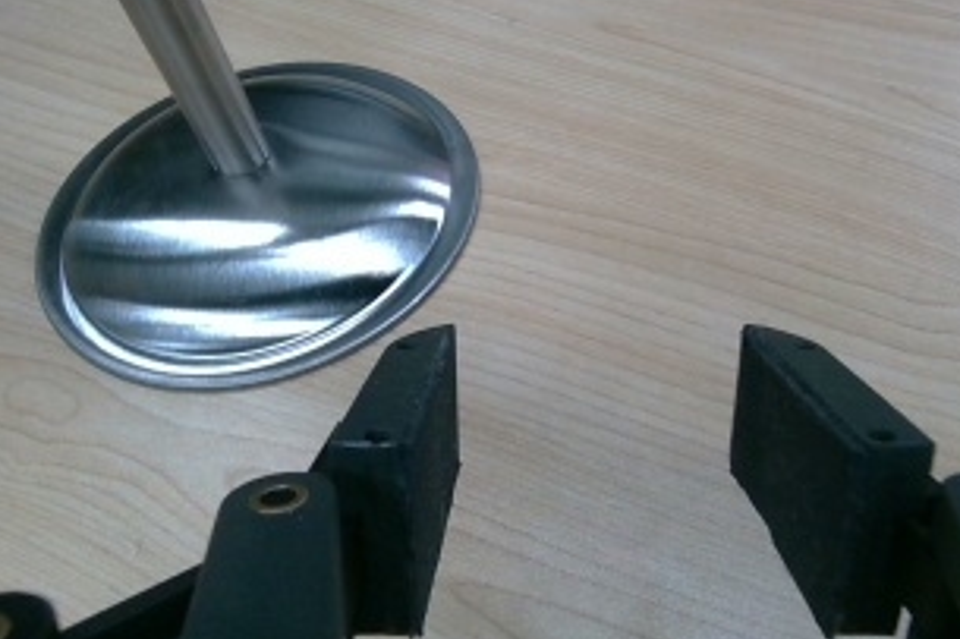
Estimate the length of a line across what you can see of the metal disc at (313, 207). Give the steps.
Actual size ≈ 14.5 cm
Edge pixels: (42, 301), (474, 152)
Apparent size = √((474 - 42)² + (301 - 152)²) = 457 px
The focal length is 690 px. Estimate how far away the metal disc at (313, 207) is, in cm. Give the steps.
Depth = focal length × actual size / apparent size = 690 × 14.5 / 457 = 21.9 cm
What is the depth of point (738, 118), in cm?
24.9
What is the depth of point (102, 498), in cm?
17.8
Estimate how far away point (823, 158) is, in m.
0.236
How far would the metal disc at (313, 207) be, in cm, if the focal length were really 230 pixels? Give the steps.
Depth = focal length × actual size / apparent size = 230 × 14.5 / 457 = 7.3 cm
